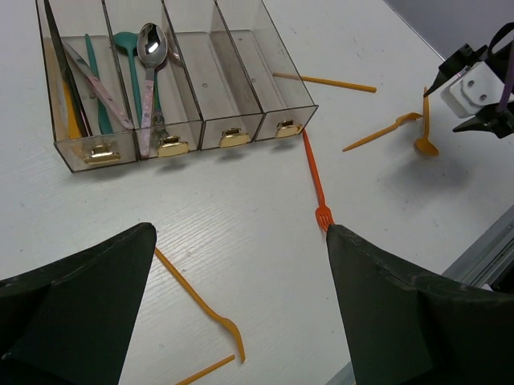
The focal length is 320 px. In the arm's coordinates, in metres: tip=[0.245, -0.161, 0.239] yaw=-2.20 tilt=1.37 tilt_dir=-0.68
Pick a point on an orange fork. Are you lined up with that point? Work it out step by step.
Orange fork: at (197, 301)
Spot straight below the gripper: (196, 303)
Gap right in the image ≈ 0.001 m
Gap up in the image ≈ 0.002 m
Image right, in the arm's axes = (cos(yaw), sin(yaw)) = (cos(-2.20), sin(-2.20)) = (-0.589, -0.808)
Image up, in the arm's axes = (-sin(yaw), cos(yaw)) = (0.808, -0.589)
Move = gap right × image right + gap up × image up = 0.001 × (-0.589, -0.808) + 0.002 × (0.808, -0.589) = (0.001, -0.002) m
New position = tip + move = (0.245, -0.161) + (0.001, -0.002) = (0.246, -0.163) m
Distance to move = √(0.001² + (-0.002)²) = 0.002 m
Lined up (within 0.02 m)? 0.002 < 0.02, so yes
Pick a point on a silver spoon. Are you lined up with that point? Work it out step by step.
Silver spoon: at (151, 48)
Spot straight below the gripper: (196, 303)
Gap right in the image ≈ -0.095 m
Gap up in the image ≈ 0.335 m
Image right, in the arm's axes = (cos(yaw), sin(yaw)) = (cos(-2.20), sin(-2.20)) = (-0.589, -0.808)
Image up, in the arm's axes = (-sin(yaw), cos(yaw)) = (0.808, -0.589)
Move = gap right × image right + gap up × image up = -0.095 × (-0.589, -0.808) + 0.335 × (0.808, -0.589) = (0.327, -0.121) m
New position = tip + move = (0.245, -0.161) + (0.327, -0.121) = (0.572, -0.282) m
Distance to move = √(0.327² + (-0.121)²) = 0.349 m
Lined up (within 0.02 m)? 0.349 ≥ 0.02, so no
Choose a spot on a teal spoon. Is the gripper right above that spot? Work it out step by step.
Teal spoon: at (126, 40)
Spot straight below the gripper: (196, 303)
Gap right in the image ≈ -0.134 m
Gap up in the image ≈ 0.354 m
Image right, in the arm's axes = (cos(yaw), sin(yaw)) = (cos(-2.20), sin(-2.20)) = (-0.589, -0.808)
Image up, in the arm's axes = (-sin(yaw), cos(yaw)) = (0.808, -0.589)
Move = gap right × image right + gap up × image up = -0.134 × (-0.589, -0.808) + 0.354 × (0.808, -0.589) = (0.365, -0.100) m
New position = tip + move = (0.245, -0.161) + (0.365, -0.100) = (0.610, -0.261) m
Distance to move = √(0.365² + (-0.100)²) = 0.378 m
Lined up (within 0.02 m)? 0.378 ≥ 0.02, so no
